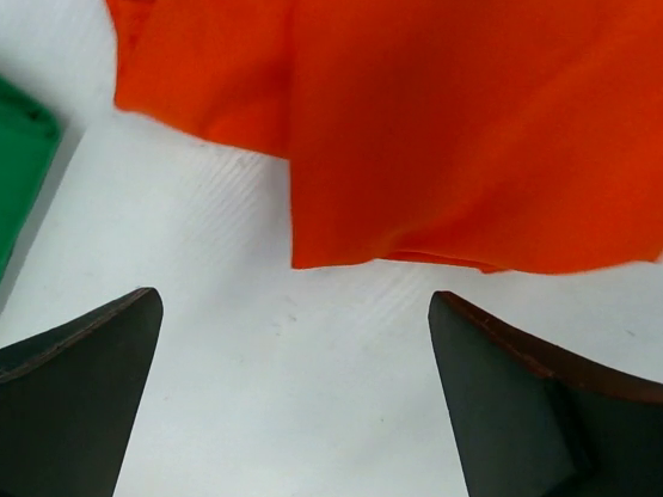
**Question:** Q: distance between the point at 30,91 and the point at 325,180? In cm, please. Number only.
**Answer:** 15.0

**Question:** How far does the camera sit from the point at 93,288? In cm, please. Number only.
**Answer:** 25.0

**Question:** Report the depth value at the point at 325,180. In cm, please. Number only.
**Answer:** 17.8

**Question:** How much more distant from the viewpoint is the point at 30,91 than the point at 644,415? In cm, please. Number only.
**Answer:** 15.5

